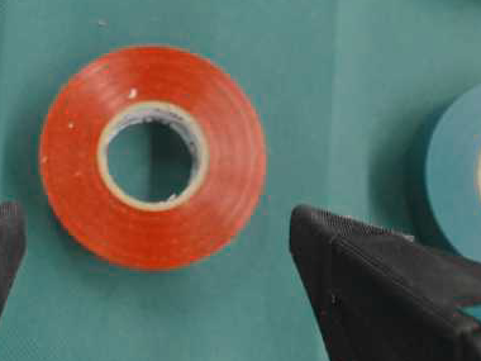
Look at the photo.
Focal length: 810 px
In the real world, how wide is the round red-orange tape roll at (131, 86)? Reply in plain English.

The true width of the round red-orange tape roll at (131, 86) is 74 mm.

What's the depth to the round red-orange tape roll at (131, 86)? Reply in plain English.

The round red-orange tape roll at (131, 86) lies at roughly 267 mm from the camera.

